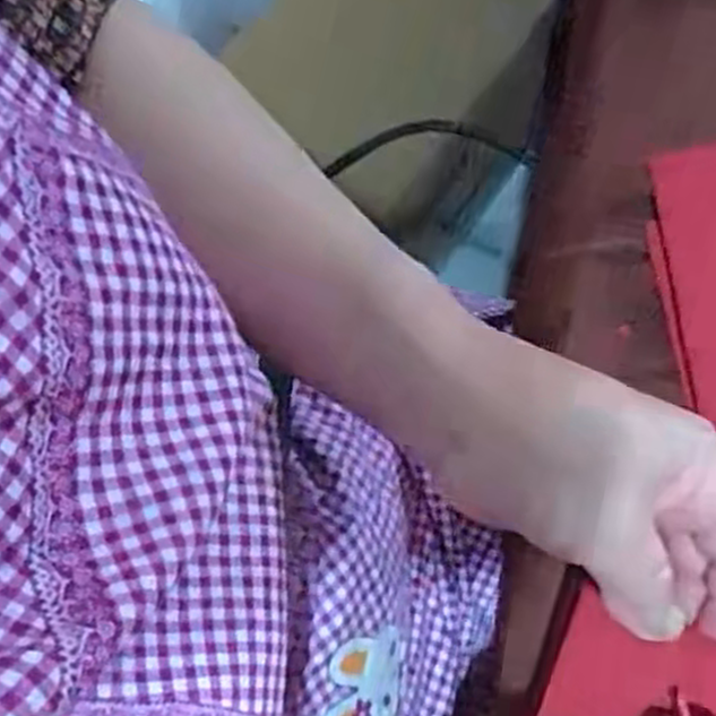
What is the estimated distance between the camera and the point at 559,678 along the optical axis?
296 mm

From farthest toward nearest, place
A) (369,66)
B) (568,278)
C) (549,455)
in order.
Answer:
(369,66)
(568,278)
(549,455)

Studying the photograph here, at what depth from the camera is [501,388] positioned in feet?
0.860

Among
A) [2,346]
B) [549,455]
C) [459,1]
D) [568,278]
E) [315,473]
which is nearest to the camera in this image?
[2,346]

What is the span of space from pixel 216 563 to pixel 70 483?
0.064 m

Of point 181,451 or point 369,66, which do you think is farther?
point 369,66

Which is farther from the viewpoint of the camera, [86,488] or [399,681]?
[399,681]

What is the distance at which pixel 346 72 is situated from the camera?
890 millimetres

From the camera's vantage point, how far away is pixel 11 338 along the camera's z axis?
189 millimetres

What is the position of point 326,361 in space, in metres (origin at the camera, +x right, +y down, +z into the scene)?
(-0.010, 0.002, 0.293)

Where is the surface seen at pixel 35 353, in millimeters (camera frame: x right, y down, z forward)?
(-66, 0, 194)

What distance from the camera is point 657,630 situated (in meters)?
0.274

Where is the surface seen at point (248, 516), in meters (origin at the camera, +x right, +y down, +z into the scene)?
(-0.032, 0.048, 0.271)

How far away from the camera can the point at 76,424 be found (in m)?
0.208

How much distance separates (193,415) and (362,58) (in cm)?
70.6

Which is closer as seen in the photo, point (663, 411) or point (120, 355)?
point (120, 355)

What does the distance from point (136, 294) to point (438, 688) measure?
232mm

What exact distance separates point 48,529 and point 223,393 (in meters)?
0.060

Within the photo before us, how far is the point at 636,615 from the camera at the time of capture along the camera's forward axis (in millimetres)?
274

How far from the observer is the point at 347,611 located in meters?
0.322

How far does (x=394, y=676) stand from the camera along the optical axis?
34.7 cm

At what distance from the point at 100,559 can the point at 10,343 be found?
2.02 inches

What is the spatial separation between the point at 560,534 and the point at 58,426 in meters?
0.146
